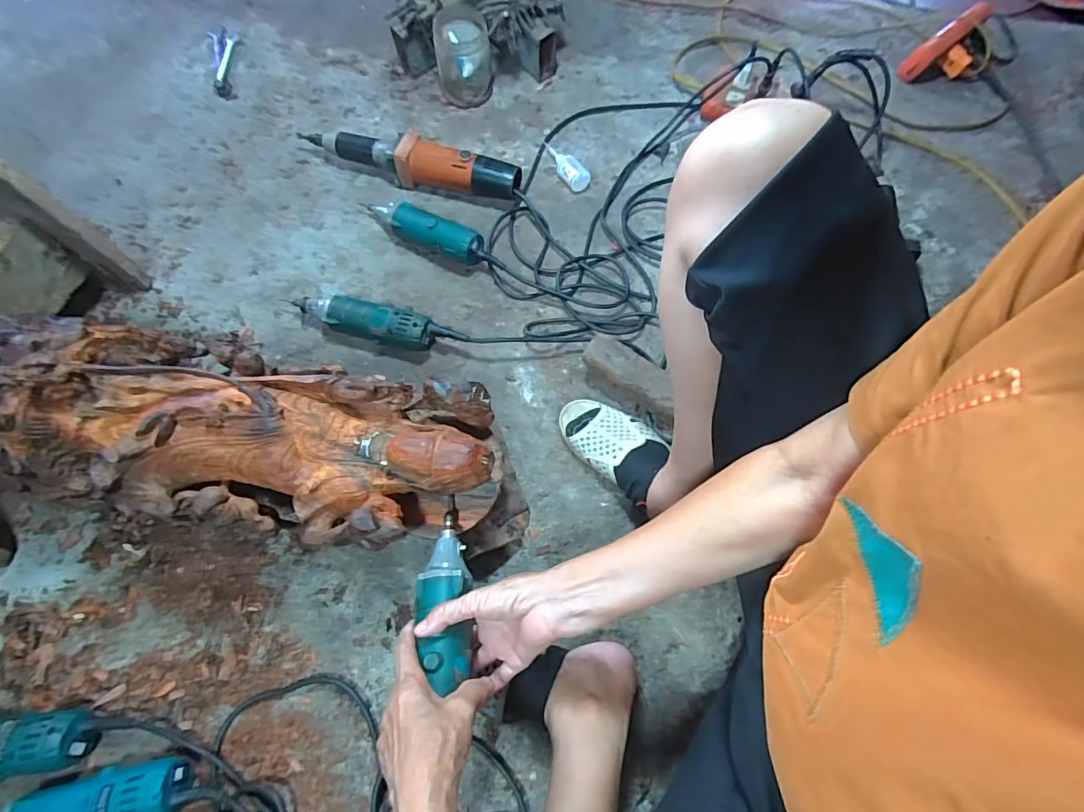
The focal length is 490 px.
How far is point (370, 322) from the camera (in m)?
0.668
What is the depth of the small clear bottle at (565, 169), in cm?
83.4
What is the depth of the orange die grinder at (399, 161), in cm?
80.4
